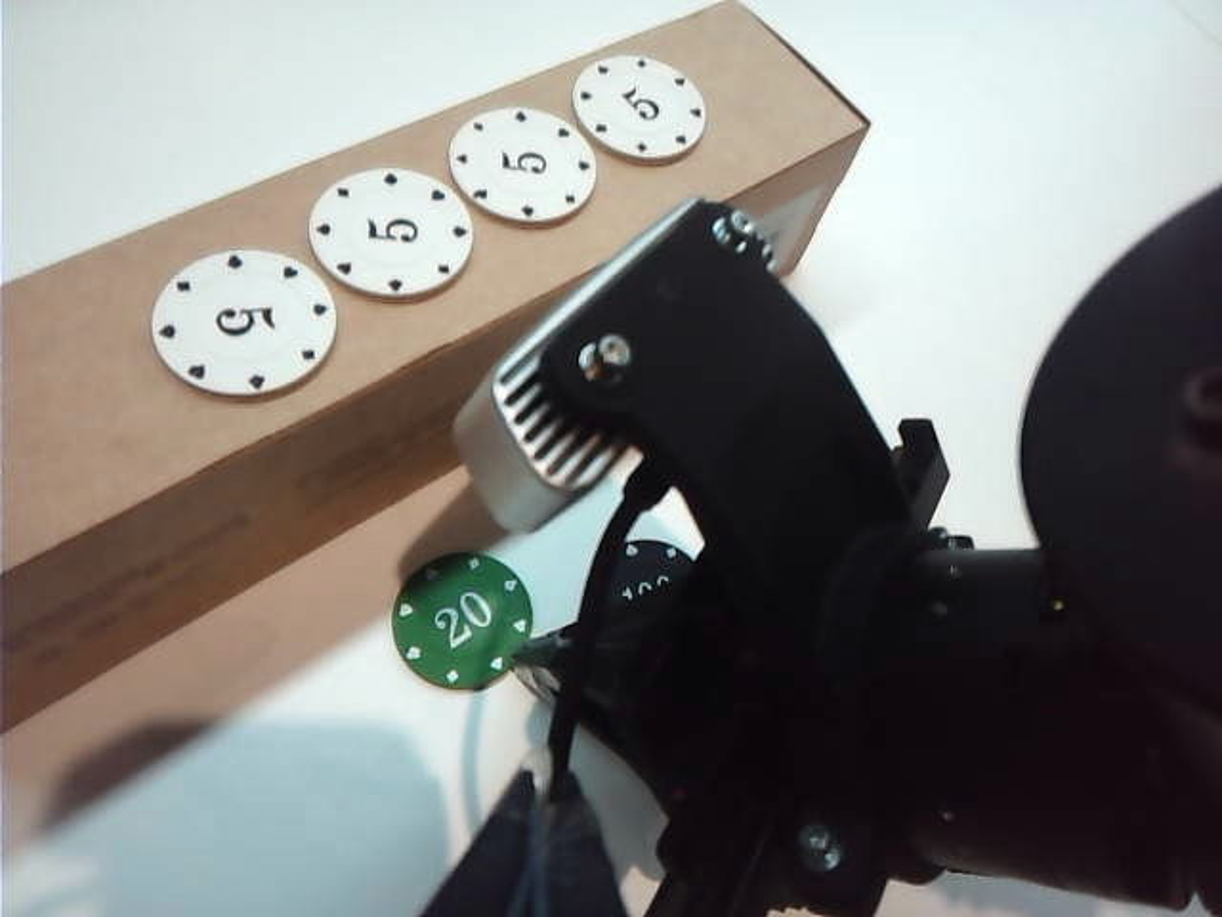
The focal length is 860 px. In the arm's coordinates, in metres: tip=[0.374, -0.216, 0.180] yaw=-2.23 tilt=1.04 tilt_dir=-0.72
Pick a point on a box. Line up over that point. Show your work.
Box: pixel (159, 495)
Where the gripper would land: (517, 896)
Error right in the picture ≈ -0.081 m
Error up in the picture ≈ 0.067 m
Picture right, in the arm's axes = (cos(yaw), sin(yaw)) = (cos(-2.23), sin(-2.23)) = (-0.612, -0.790)
Picture up, in the arm's axes = (-sin(yaw), cos(yaw)) = (0.790, -0.612)
Move = error right × picture right + error up × picture up = -0.081 × (-0.612, -0.790) + 0.067 × (0.790, -0.612) = (0.103, 0.023) m
New position = tip + move = (0.374, -0.216) + (0.103, 0.023) = (0.477, -0.193) m
Length of the move = √(0.103² + 0.023²) = 0.106 m
Already lined up (within 0.02 m)? 0.106 ≥ 0.02, so no
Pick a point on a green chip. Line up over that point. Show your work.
Green chip: pixel (461, 616)
Where the gripper would land: (517, 896)
Error right in the picture ≈ -0.023 m
Error up in the picture ≈ 0.068 m
Picture right, in the arm's axes = (cos(yaw), sin(yaw)) = (cos(-2.23), sin(-2.23)) = (-0.612, -0.790)
Picture up, in the arm's axes = (-sin(yaw), cos(yaw)) = (0.790, -0.612)
Move = error right × picture right + error up × picture up = -0.023 × (-0.612, -0.790) + 0.068 × (0.790, -0.612) = (0.068, -0.023) m
New position = tip + move = (0.374, -0.216) + (0.068, -0.023) = (0.442, -0.239) m
Length of the move = √(0.068² + (-0.023)²) = 0.072 m
Already lined up (within 0.02 m)? 0.072 ≥ 0.02, so no
